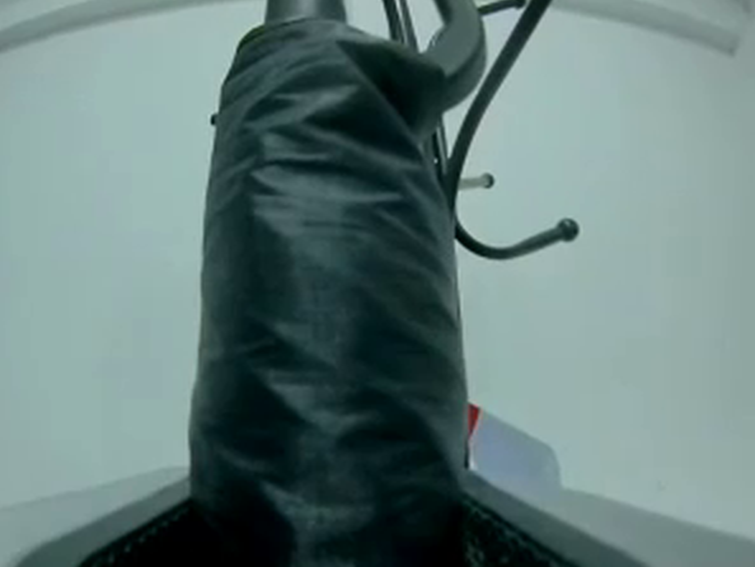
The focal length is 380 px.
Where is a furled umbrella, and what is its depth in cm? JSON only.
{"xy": [334, 362], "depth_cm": 7.6}
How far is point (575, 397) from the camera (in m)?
0.576
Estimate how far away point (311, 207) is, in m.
0.084
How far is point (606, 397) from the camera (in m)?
0.574
